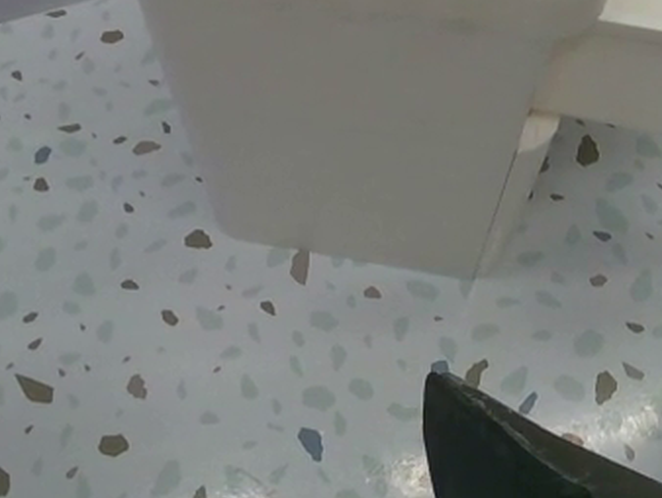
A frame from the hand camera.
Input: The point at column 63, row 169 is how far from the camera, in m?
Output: 0.550 meters
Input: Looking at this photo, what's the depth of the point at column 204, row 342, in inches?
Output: 19.3 inches
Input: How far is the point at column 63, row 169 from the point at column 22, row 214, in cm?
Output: 4.5 centimeters
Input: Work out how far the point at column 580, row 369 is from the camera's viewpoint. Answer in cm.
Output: 47.6 centimeters
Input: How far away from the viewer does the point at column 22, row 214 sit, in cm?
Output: 53.5 centimeters
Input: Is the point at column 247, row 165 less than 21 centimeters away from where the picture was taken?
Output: no
